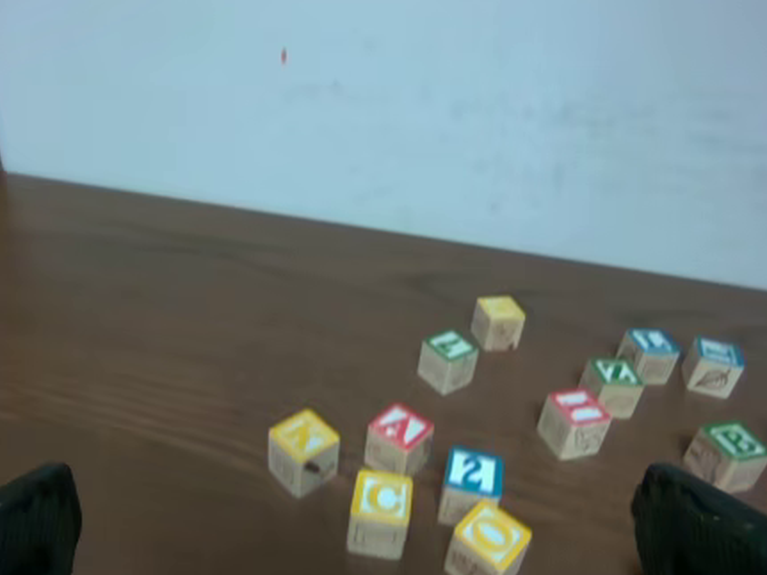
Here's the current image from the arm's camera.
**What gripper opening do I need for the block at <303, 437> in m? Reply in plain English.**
It's about 0.044 m across.

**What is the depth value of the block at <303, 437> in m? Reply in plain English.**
Close to 0.327 m.

